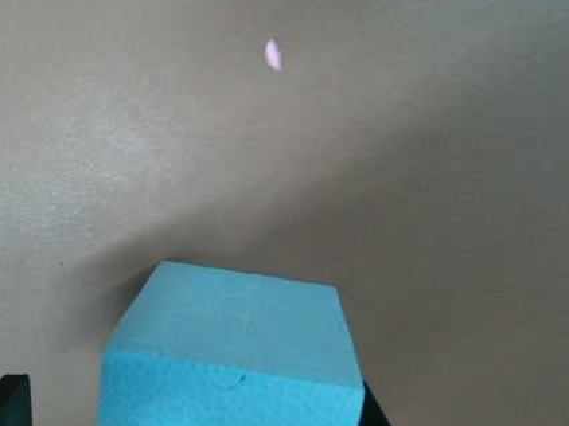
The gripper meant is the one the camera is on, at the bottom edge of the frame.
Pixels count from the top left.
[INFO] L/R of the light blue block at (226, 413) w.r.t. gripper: right
